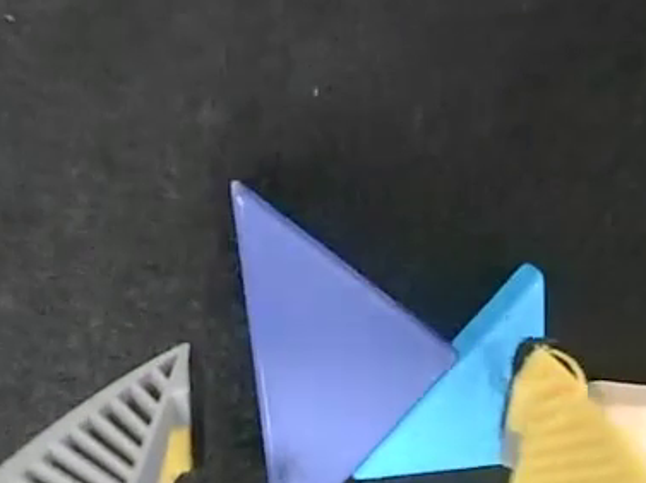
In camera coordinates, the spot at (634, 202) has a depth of 134 millimetres.
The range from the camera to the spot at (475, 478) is 145 millimetres.
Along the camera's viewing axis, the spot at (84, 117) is 121 millimetres out.
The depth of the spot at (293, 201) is 128 millimetres.
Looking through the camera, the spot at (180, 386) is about 112 millimetres away.
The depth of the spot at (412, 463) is 137 millimetres.
